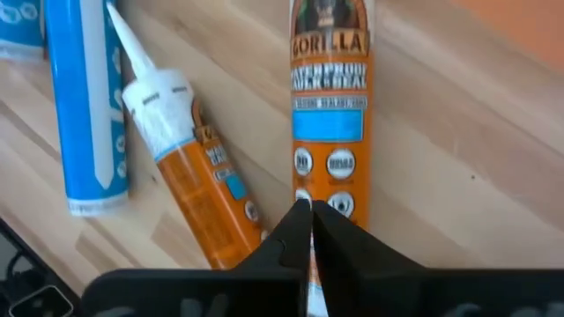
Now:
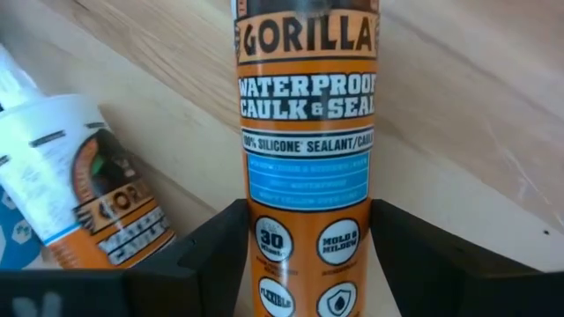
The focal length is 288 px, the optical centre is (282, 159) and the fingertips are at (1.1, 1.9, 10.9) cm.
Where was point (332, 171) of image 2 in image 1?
[338, 119]
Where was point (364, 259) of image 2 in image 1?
[362, 184]
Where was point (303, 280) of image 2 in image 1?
[317, 186]
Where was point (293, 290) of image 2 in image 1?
[311, 193]
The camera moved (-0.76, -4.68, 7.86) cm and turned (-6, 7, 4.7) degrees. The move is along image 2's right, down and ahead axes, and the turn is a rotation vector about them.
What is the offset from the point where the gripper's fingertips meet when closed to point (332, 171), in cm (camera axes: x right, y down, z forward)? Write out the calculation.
Same point in image 1: (338, 119)
Lens distortion: small
Without the rotation = (338, 119) rotated by (6, -7, -4.7) degrees = (298, 85)
Disparity in y = 85 - 171 = -86 px
Pixels from centre = 85 - 159 = -74 px
Depth = (focal length · move down - pixels from centre · move ahead) / disparity = (288 · (-4.68) - (-74) · 7.86) / (-86) = (-1347.84 - (-581.64)) / (-86) = -766.2 / (-86) = 8.9 cm
Right of the camera = (x - centre x) · depth / focal length = (332 - 282) · 8.9 / 288 = 1.5 cm
Down from the camera = (y - centre y) · depth / focal length = (171 - 159) · 8.9 / 288 = 0.4 cm
From the fingertips = (right, down, depth) - fingertips = (1.5, 0.4, 8.9) - (1.1, 1.9, 10.9) = (0.4, -1.5, -2.0) cm
Between the fingers? no
